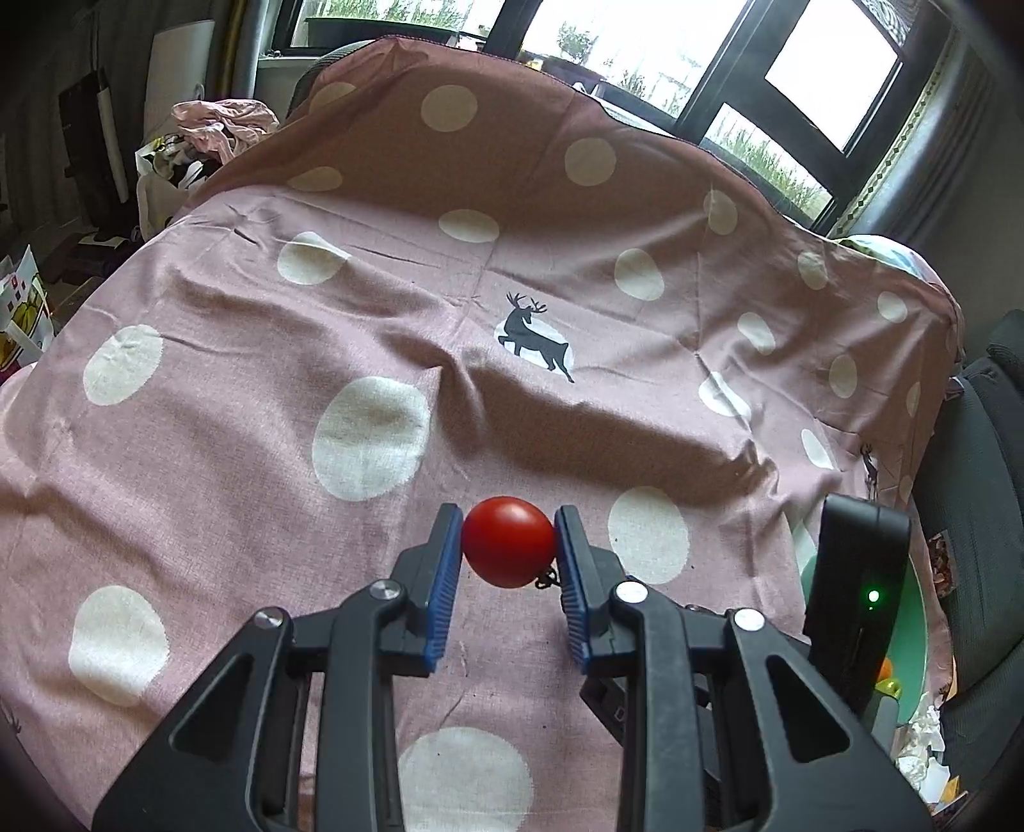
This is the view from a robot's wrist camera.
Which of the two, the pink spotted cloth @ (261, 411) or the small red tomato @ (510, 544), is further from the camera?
the pink spotted cloth
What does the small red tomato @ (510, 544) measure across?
roughly 0.027 m
